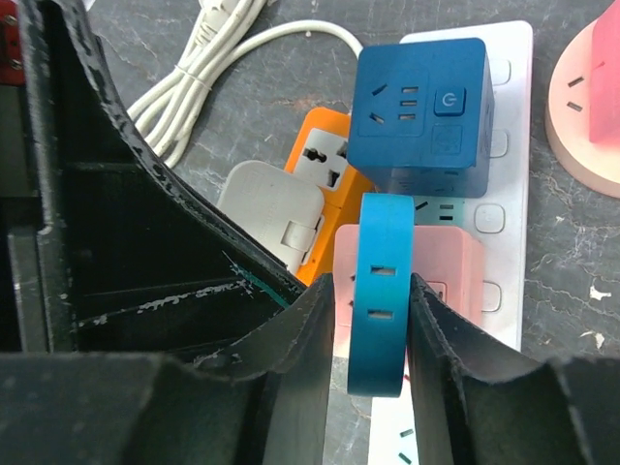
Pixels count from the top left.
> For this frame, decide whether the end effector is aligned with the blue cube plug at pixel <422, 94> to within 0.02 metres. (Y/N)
N
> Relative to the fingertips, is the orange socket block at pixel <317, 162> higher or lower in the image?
higher
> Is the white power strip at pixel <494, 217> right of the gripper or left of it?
right
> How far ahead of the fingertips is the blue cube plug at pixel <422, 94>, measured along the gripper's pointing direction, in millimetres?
82 millimetres
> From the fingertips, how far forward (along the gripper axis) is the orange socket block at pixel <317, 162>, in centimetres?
12.1 centimetres
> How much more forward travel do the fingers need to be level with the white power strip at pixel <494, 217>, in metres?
0.067 metres
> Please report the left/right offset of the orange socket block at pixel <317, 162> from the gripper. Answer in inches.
left: 1.3 inches
